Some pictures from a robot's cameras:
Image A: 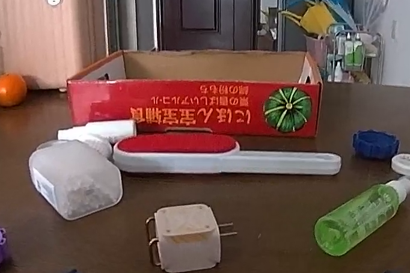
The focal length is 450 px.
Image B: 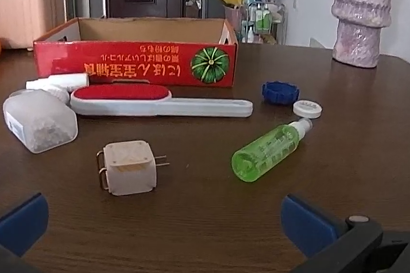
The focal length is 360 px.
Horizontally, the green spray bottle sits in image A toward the right.
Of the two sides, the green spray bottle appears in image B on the right.
